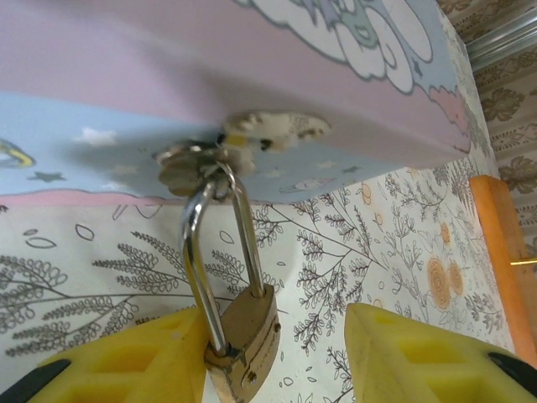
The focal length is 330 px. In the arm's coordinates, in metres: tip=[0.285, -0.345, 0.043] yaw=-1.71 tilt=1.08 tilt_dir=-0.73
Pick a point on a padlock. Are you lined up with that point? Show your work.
Padlock: at (241, 350)
Going straight down, the gripper lands at: (263, 322)
Gap right in the image ~ -0.009 m
Gap up in the image ~ -0.007 m
Image right, in the arm's axes = (cos(yaw), sin(yaw)) = (cos(-1.71), sin(-1.71)) = (-0.139, -0.990)
Image up, in the arm's axes = (-sin(yaw), cos(yaw)) = (0.990, -0.139)
Move = gap right * image right + gap up * image up = -0.009 * (-0.139, -0.990) + (-0.007) * (0.990, -0.139) = (-0.006, 0.010) m
Goal = tip + move = (0.285, -0.345) + (-0.006, 0.010) = (0.279, -0.335) m
Distance to move = sqrt((-0.006)**2 + 0.010**2) = 0.012 m
Lined up (within 0.02 m)? 0.012 < 0.02, so yes
